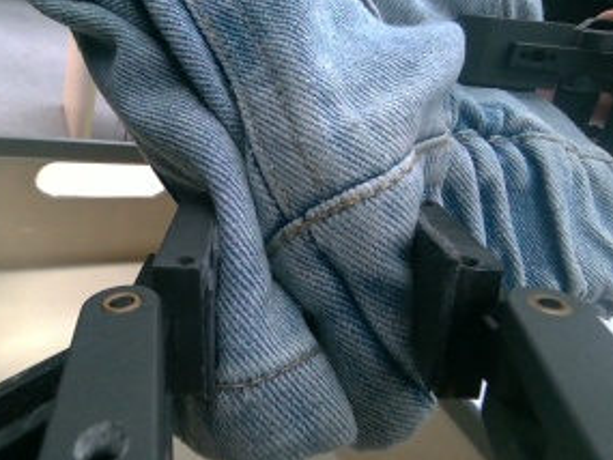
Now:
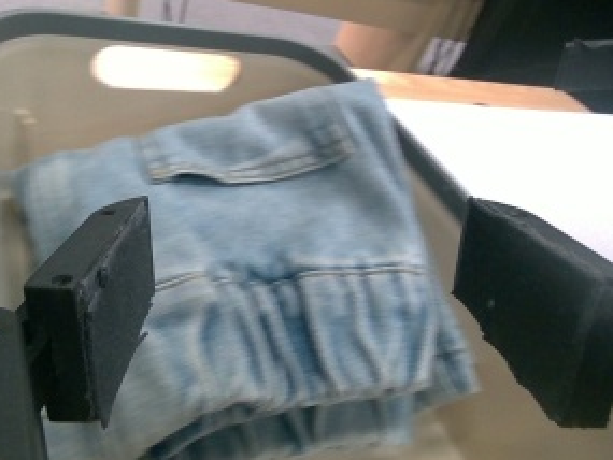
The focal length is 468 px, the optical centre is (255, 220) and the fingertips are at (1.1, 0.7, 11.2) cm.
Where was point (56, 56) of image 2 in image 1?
out of view
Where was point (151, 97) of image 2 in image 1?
[90, 204]
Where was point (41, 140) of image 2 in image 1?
out of view
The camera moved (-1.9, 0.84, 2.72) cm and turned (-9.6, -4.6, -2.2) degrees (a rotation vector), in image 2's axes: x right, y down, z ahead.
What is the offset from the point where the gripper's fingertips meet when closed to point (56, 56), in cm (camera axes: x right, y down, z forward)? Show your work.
Same point in image 1: out of view, so can't triangulate
Depth: about 23.4 cm
Right of the camera = (x - centre x) * depth / focal length = (56 - 255) * 23.4 / 468 = -9.9 cm
Down from the camera = (y - centre y) * depth / focal length = (56 - 220) * 23.4 / 468 = -8.2 cm
Offset = (right, down, depth) - fingertips = (-9.9, -8.2, 23.4) - (1.1, 0.7, 11.2) = (-11.0, -8.9, 12.2) cm
Is that point where the fingertips would close? no
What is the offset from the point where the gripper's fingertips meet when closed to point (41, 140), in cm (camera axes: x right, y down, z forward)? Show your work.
Same point in image 1: out of view, so can't triangulate
Depth: about 25.7 cm
Right of the camera = (x - centre x) * depth / focal length = (41 - 255) * 25.7 / 468 = -11.8 cm
Down from the camera = (y - centre y) * depth / focal length = (140 - 220) * 25.7 / 468 = -4.4 cm
Offset = (right, down, depth) - fingertips = (-11.8, -4.4, 25.7) - (1.1, 0.7, 11.2) = (-12.9, -5.1, 14.5) cm
Is that point where the fingertips would close? no
